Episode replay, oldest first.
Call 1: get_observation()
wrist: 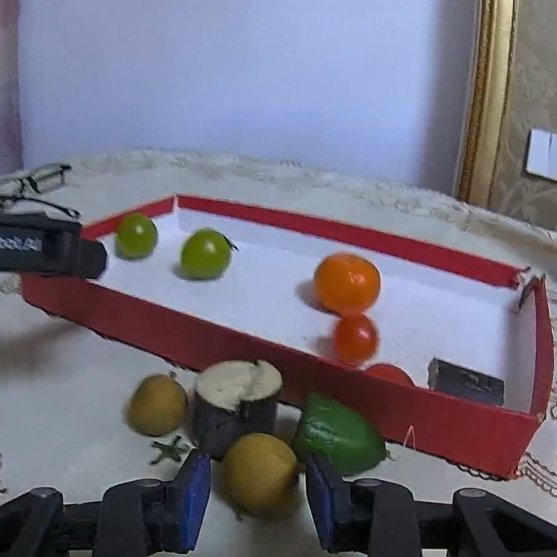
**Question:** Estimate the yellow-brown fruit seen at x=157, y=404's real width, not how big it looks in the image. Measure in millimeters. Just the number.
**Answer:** 25

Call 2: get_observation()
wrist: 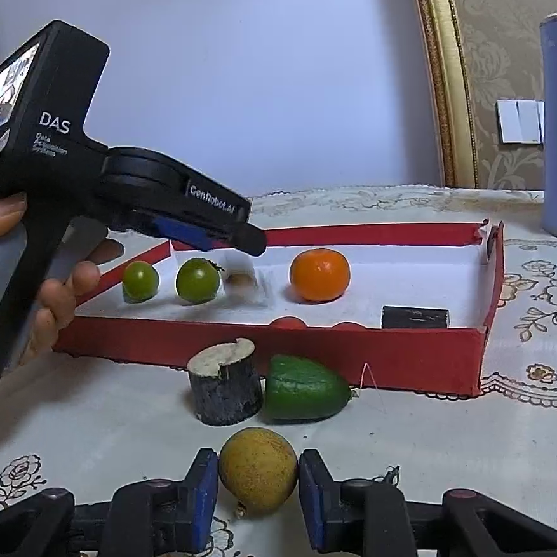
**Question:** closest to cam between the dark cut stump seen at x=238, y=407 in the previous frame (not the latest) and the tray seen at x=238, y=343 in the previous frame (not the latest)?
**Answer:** dark cut stump

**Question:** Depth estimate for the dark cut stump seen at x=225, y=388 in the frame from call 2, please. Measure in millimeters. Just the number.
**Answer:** 220

